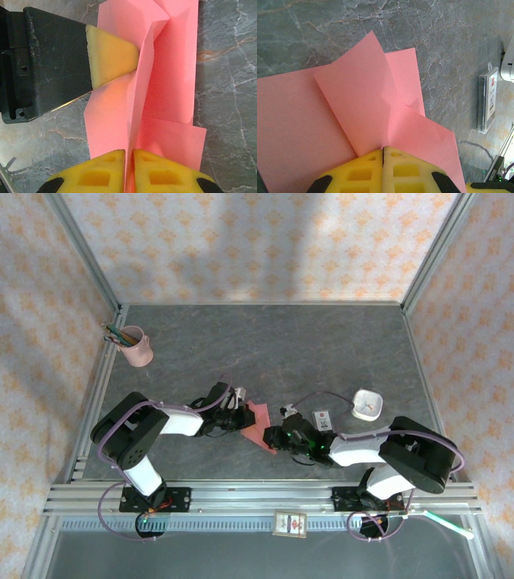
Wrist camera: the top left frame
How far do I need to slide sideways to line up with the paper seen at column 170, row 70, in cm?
For the paper seen at column 170, row 70: 2.4 cm right.
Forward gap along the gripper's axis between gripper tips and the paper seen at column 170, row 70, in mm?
34 mm ahead.
